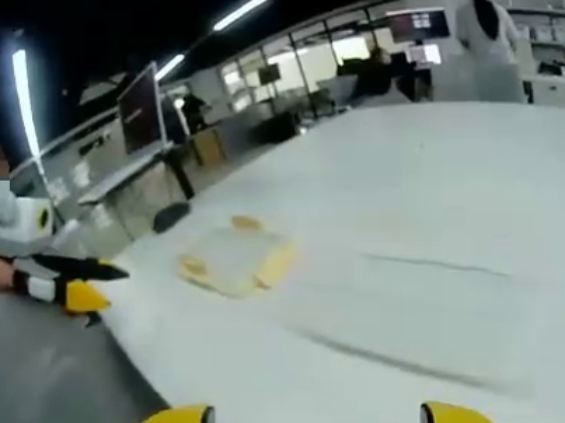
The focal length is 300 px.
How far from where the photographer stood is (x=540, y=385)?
106 mm

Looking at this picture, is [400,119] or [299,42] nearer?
[400,119]

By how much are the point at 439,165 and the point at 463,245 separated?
9.16 inches

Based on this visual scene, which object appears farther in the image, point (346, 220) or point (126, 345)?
point (346, 220)

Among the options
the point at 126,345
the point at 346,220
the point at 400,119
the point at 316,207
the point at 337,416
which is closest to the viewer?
the point at 337,416

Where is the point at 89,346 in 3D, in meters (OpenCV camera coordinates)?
(-0.249, 0.152, 0.286)

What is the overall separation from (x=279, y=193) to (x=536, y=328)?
45.2cm

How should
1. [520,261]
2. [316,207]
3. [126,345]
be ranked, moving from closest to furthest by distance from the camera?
[520,261] → [126,345] → [316,207]

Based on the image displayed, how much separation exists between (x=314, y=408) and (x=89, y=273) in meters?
0.325

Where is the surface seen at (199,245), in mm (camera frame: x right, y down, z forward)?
(-131, 51, 454)

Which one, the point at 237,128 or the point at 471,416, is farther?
the point at 237,128

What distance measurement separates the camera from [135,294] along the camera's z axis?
0.394m

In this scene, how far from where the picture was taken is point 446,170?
418 mm

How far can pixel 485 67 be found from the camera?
113.3 cm

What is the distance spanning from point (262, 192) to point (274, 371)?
416mm

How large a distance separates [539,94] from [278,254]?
2729mm

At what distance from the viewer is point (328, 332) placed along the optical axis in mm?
218

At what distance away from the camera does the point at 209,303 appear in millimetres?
310

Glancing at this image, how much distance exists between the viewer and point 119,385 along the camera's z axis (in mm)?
234

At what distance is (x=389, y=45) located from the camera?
404.2 centimetres

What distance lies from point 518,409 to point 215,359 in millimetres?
238

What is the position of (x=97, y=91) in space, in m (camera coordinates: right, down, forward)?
(-3.109, -2.154, 4.009)

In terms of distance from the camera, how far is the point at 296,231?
1.270 feet
